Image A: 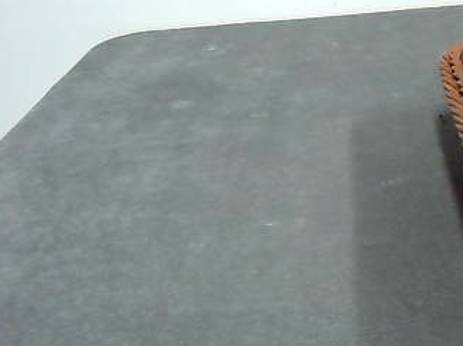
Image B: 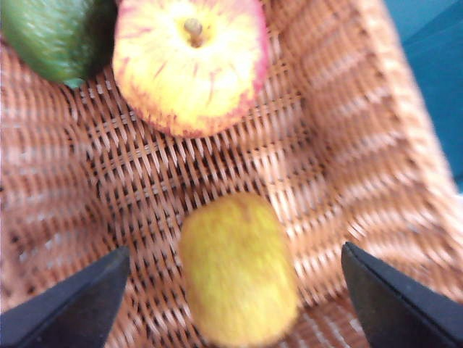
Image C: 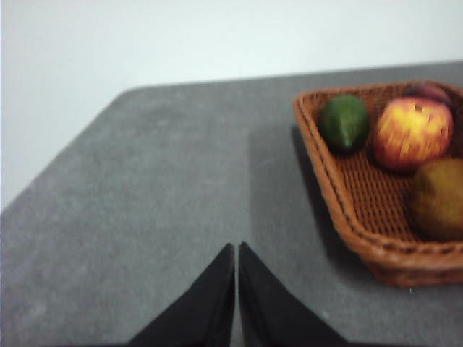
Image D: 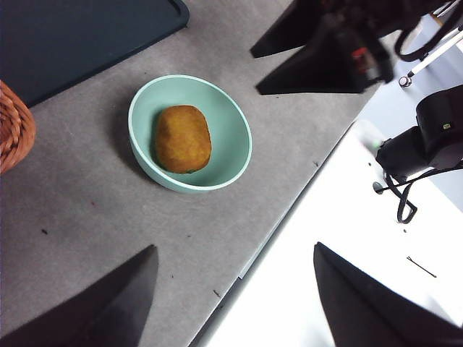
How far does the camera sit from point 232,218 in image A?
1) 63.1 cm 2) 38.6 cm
2
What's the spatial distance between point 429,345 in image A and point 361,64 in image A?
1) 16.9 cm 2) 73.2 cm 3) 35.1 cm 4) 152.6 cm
3
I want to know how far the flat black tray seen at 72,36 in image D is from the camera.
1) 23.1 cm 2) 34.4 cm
2
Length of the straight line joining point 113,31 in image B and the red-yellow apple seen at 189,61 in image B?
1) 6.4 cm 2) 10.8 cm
1
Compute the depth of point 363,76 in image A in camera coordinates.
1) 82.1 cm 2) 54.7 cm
2
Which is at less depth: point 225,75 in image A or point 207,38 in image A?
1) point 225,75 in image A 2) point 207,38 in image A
1
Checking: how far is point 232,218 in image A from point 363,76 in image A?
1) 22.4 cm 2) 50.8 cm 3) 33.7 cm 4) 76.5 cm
1
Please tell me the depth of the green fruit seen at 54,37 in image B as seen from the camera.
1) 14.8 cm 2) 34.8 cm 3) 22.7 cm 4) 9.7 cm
1
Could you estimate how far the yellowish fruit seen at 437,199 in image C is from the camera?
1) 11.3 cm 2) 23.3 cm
2
